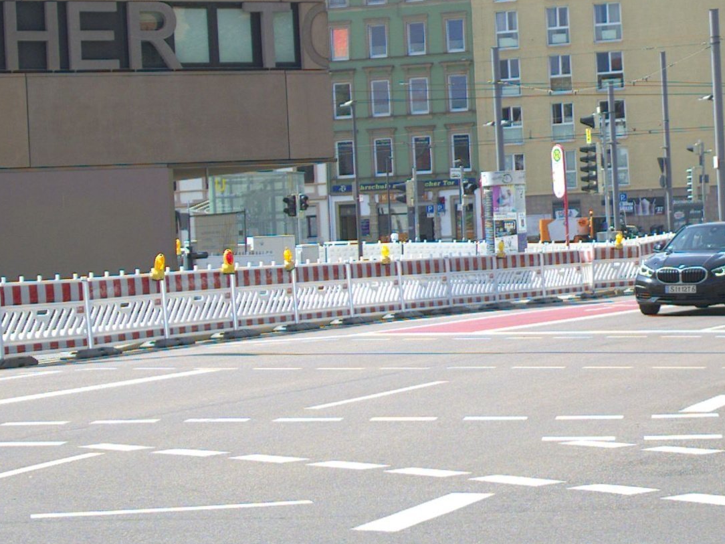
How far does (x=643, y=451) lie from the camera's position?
14666mm

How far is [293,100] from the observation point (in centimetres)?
4577

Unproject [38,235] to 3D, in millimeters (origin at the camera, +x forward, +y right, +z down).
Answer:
(43317, -6103, -673)

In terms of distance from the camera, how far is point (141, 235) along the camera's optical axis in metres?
44.2

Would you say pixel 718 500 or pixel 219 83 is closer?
pixel 718 500

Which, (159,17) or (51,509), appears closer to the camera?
(51,509)

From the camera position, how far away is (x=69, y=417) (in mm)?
18219

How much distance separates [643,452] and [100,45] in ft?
101

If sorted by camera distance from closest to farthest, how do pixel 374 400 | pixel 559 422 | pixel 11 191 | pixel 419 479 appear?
1. pixel 419 479
2. pixel 559 422
3. pixel 374 400
4. pixel 11 191

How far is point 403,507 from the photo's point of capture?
39.7 ft

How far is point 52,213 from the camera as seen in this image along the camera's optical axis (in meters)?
43.4

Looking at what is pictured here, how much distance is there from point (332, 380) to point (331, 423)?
4745 mm

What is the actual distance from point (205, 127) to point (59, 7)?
3.65 metres

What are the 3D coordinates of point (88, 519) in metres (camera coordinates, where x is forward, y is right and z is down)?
(11.88, -1.41, 1.27)

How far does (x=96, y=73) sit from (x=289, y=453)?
29.6 m

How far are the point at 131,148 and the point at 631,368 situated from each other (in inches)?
908

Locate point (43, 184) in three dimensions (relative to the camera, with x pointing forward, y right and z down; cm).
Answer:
(4332, -600, -165)

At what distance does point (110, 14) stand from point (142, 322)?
924 centimetres

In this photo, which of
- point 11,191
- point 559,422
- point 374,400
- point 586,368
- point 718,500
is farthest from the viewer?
point 11,191

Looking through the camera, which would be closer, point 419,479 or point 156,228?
point 419,479

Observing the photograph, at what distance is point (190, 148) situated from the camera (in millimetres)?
44750

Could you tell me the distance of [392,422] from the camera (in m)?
17.2

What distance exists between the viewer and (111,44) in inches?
1743
